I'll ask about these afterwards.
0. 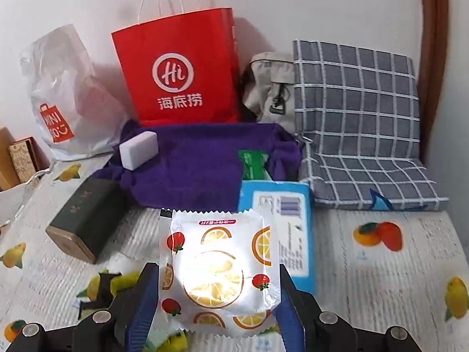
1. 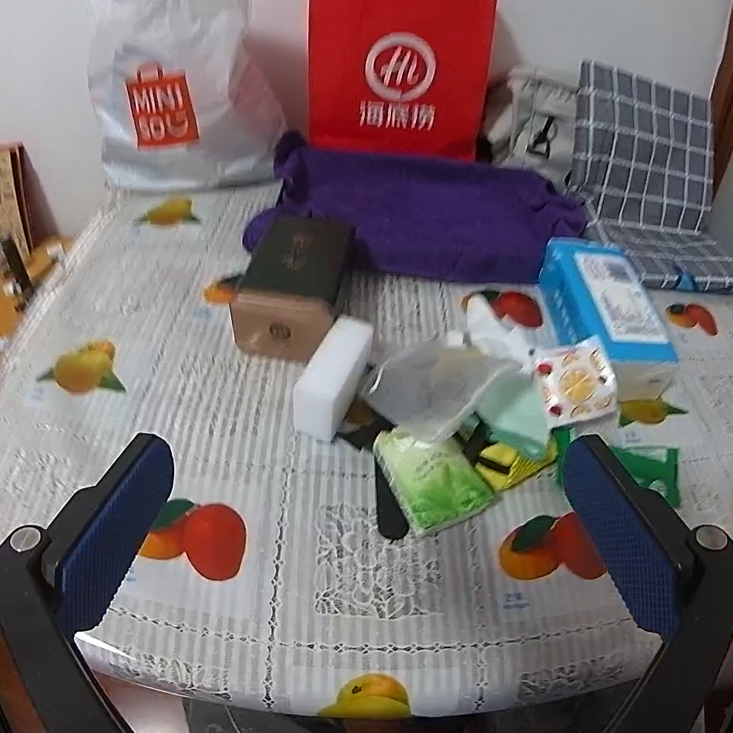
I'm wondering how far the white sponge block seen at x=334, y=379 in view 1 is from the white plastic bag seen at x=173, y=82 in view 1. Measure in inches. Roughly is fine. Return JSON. {"answer_in": 15}
